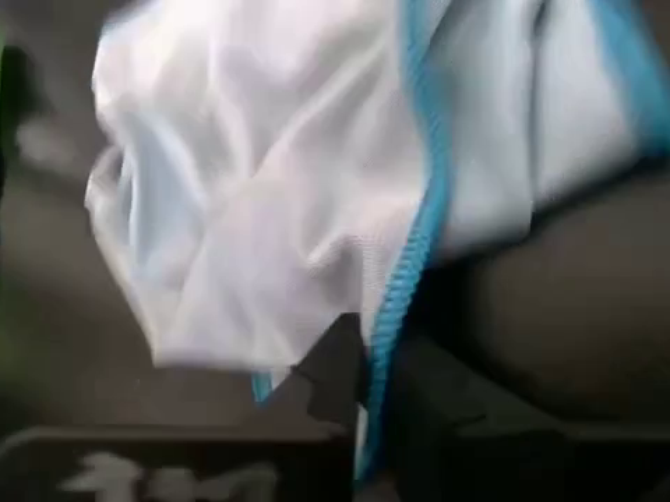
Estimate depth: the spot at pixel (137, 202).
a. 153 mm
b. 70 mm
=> a
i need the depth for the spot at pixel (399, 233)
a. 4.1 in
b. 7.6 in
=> a
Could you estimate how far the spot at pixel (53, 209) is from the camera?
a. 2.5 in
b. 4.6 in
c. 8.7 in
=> c
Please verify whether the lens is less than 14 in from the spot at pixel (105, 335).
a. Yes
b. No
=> a
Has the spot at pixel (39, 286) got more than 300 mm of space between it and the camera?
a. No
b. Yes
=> a
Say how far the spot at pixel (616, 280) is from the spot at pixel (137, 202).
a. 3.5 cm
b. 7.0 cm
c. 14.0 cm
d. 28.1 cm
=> c
